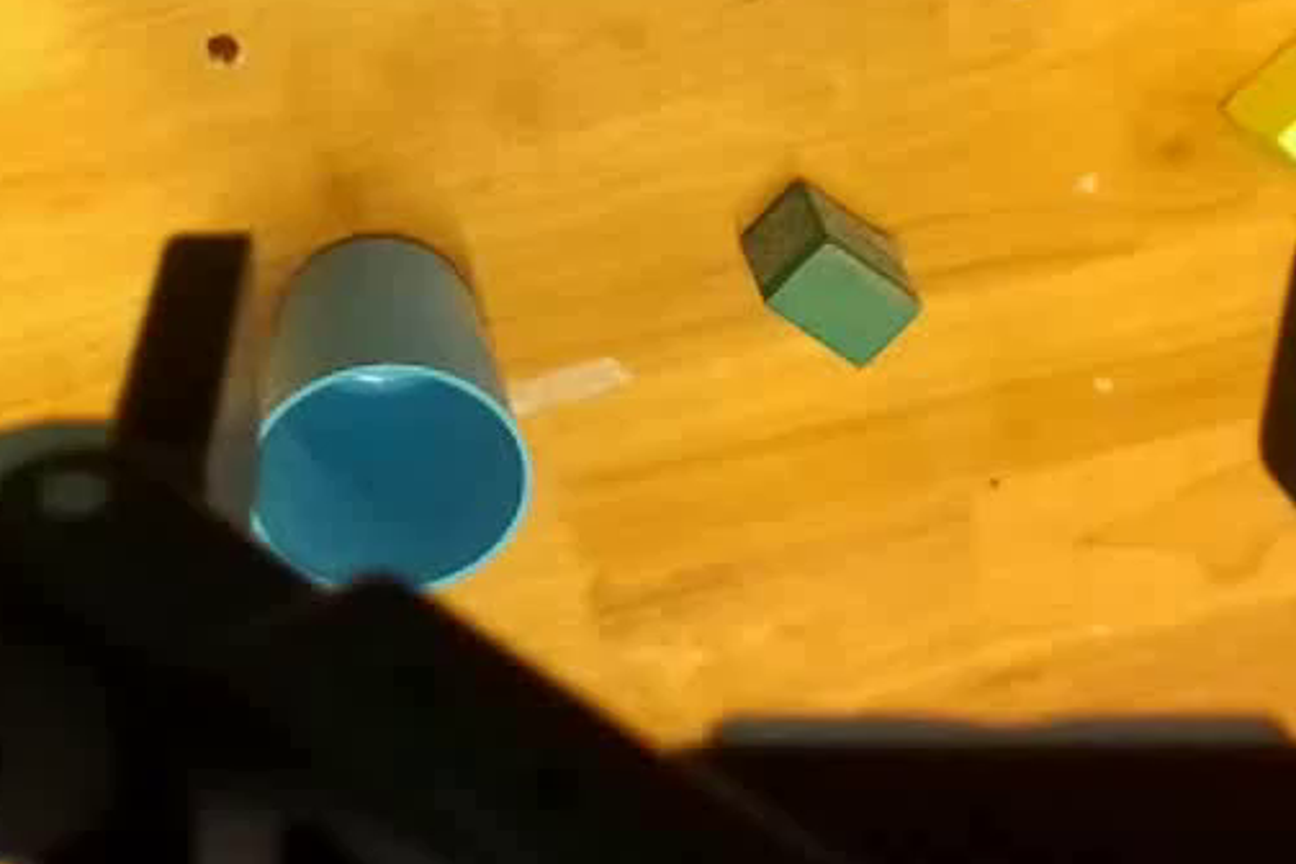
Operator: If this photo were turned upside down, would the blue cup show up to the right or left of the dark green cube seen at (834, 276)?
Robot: Right
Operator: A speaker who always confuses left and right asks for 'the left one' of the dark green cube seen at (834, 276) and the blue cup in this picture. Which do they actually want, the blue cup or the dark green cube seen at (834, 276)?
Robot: The dark green cube
